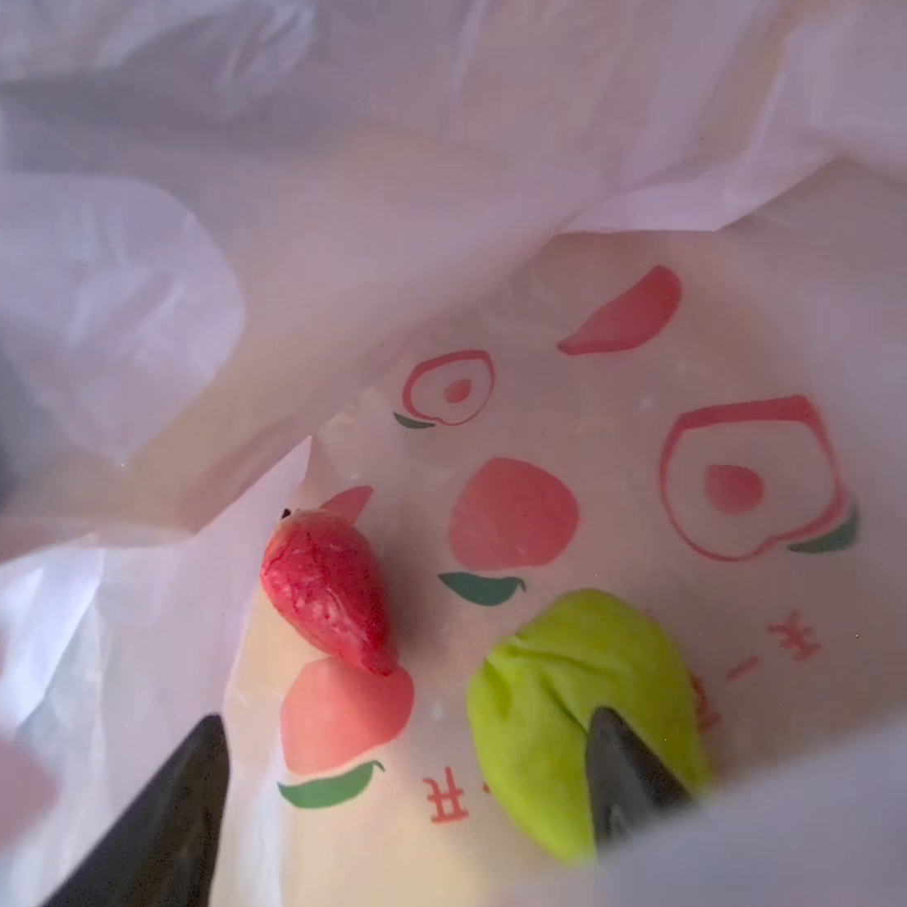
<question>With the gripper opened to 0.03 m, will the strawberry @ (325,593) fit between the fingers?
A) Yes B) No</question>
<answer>B)</answer>
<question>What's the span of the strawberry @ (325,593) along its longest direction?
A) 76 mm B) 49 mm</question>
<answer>A)</answer>
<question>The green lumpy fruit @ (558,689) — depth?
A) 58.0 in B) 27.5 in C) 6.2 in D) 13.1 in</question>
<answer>C)</answer>
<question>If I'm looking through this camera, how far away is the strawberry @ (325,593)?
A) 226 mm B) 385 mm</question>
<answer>A)</answer>
